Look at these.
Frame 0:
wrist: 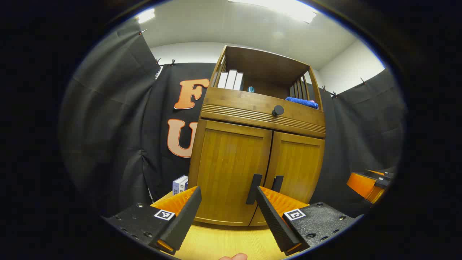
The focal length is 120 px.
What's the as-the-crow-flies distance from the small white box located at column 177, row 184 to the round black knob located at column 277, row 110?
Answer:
Roughly 61.0 cm
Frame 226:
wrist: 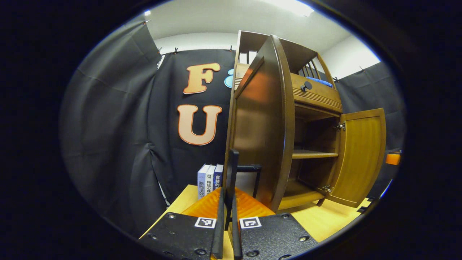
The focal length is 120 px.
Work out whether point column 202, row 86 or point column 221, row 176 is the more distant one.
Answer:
Point column 202, row 86
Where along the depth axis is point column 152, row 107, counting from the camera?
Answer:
Roughly 74.6 cm
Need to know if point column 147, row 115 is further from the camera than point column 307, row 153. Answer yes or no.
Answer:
Yes
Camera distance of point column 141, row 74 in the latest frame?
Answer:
Roughly 61.2 cm
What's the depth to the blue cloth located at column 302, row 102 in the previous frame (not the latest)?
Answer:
Roughly 46.1 cm
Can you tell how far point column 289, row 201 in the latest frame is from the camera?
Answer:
Roughly 46.0 cm
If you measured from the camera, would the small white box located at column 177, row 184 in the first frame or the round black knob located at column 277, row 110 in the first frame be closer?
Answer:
The round black knob
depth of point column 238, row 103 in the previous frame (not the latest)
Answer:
Roughly 44.1 cm
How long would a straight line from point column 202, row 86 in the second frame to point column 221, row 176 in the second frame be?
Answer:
Roughly 71.8 cm
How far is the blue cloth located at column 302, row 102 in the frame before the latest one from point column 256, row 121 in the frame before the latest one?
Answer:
Roughly 27.8 cm
